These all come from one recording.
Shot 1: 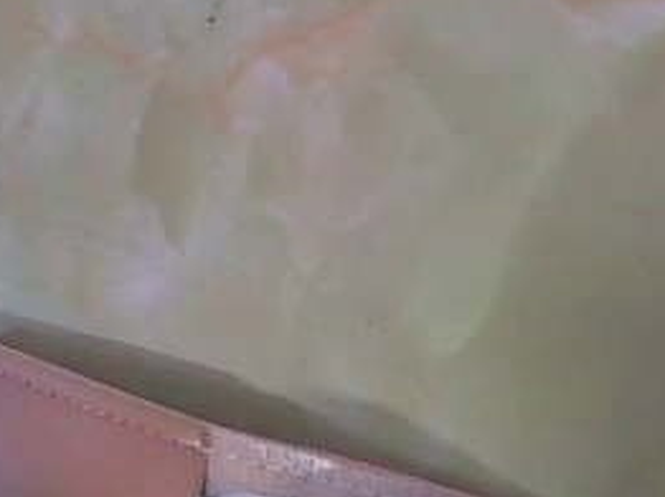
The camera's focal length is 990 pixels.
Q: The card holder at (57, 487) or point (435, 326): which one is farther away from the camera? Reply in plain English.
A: That would be the card holder at (57, 487).
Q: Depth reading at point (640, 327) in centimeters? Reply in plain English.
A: Roughly 9.1 cm from the viewpoint.
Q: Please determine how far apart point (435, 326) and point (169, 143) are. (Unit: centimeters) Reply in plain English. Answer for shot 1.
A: Straight line: 4.7 cm.
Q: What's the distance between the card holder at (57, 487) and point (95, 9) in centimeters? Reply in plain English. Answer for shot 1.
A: Best guess: 6.6 cm.
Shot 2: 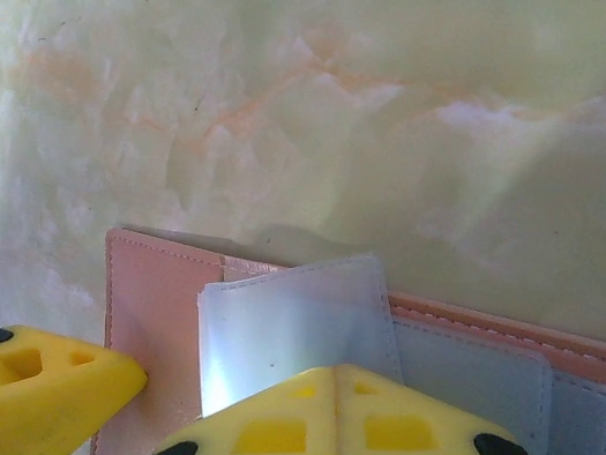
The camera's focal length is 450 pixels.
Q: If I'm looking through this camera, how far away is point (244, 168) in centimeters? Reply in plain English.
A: That's 11.6 cm.
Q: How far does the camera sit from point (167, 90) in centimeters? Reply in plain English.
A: Maybe 13.3 cm.
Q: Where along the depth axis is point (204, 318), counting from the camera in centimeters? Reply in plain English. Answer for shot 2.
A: Around 11.8 cm.
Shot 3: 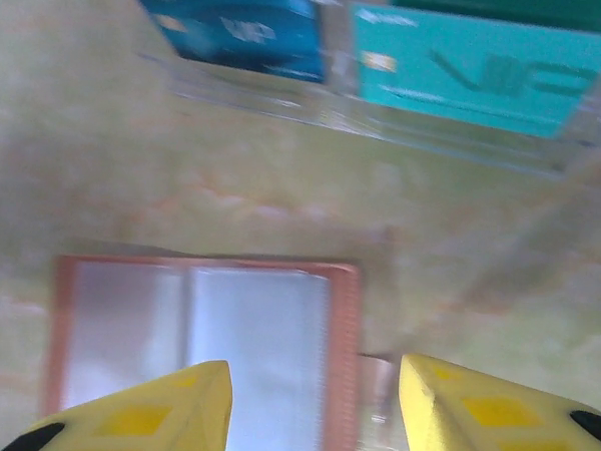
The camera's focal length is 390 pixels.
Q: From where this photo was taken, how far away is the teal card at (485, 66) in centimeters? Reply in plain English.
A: It's 13.7 cm away.
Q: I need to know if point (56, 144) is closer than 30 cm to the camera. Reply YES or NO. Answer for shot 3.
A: YES.
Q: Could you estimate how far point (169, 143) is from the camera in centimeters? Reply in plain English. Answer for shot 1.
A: 13.3 cm from the camera.
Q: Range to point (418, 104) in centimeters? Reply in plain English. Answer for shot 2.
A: I'd say 8.6 cm.
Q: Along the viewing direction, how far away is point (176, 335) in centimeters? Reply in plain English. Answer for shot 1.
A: I'd say 13.3 cm.
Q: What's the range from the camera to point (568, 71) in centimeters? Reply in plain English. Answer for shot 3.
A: 12.6 cm.
